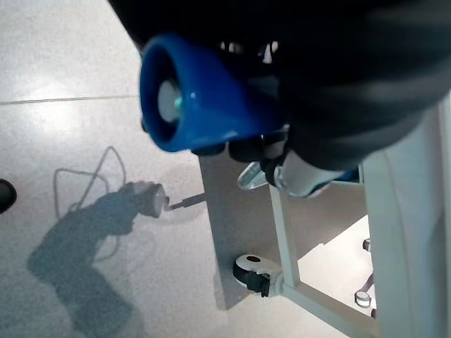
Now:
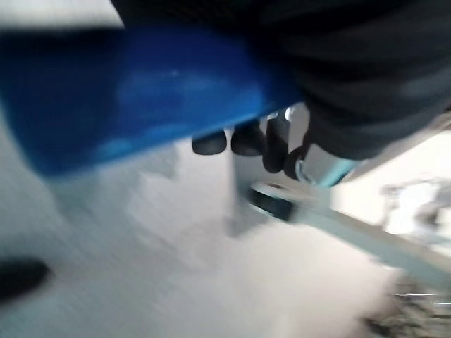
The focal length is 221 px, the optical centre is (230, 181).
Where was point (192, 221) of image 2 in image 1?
[183, 306]
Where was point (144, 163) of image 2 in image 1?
[147, 266]
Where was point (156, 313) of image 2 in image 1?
out of view
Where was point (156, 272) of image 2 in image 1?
out of view
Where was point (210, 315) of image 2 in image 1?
out of view
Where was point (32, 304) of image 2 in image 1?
out of view
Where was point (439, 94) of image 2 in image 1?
on the gripper
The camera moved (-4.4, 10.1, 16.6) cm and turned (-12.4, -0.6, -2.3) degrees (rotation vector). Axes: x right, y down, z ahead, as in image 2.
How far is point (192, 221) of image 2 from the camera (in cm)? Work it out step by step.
In image 1: (183, 306)
Lens distortion: small
Without the rotation = (183, 306) rotated by (12.4, 0.6, 2.3) degrees = (186, 247)
Parallax in y = 247 - 221 = 26 px
Pixels from centre = 247 - 181 = 66 px
Depth = (focal length * move down - pixels from centre * move ahead) / parallax = (221 * 10.1 - 66 * 16.6) / 26 = (2232.1 - 1095.6) / 26 = 1136.5 / 26 = 43.7 cm
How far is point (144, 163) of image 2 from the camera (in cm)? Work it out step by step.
In image 1: (147, 266)
Lens distortion: small
Without the rotation = (147, 266) rotated by (12.4, 0.6, 2.3) degrees = (152, 211)
Parallax in y = 211 - 163 = 48 px
Pixels from centre = 211 - 181 = 30 px
Depth = (focal length * move down - pixels from centre * move ahead) / parallax = (221 * 10.1 - 30 * 16.6) / 48 = (2232.1 - 498) / 48 = 1734.1 / 48 = 36.1 cm
